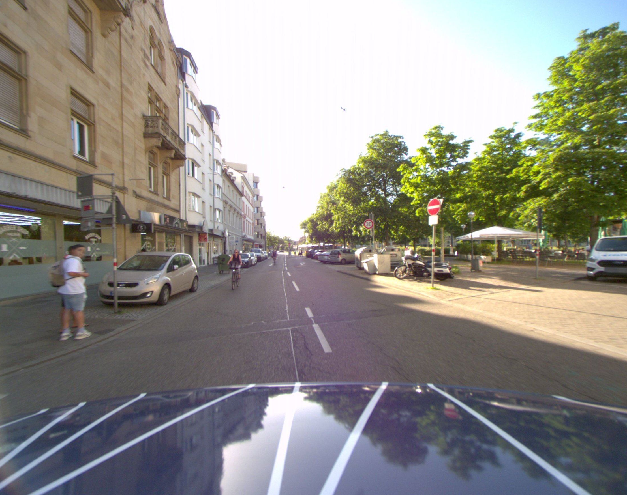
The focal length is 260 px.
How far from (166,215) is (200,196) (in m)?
5.69

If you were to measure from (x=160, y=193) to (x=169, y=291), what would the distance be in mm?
10961

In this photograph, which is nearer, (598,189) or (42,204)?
(42,204)

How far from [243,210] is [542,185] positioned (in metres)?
40.7

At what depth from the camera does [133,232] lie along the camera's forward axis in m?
12.3

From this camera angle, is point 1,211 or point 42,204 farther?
point 42,204

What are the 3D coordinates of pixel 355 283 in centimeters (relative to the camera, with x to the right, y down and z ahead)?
(185, 167, 1201)

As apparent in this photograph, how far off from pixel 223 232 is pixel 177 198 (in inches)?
461

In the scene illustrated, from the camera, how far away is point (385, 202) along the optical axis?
19.6 meters

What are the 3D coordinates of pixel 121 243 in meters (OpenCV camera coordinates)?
(-9.31, -0.17, 11.88)

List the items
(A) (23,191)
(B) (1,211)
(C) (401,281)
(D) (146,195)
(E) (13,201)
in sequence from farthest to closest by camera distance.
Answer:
(D) (146,195) > (C) (401,281) > (A) (23,191) > (B) (1,211) > (E) (13,201)

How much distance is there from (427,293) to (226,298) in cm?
700

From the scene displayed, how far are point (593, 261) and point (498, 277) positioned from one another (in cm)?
345

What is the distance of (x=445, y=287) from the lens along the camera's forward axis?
10.1 m

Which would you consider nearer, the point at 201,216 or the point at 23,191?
the point at 23,191

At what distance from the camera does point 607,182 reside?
16496mm

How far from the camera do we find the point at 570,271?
46.3ft

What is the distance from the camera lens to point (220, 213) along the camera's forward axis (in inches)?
1187

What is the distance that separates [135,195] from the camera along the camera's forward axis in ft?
42.4

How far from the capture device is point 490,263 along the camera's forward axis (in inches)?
753

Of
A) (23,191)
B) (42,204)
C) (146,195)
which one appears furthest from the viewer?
(146,195)

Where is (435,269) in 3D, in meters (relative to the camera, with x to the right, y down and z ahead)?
(5.07, 0.96, 11.17)

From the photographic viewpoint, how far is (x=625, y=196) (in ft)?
62.4
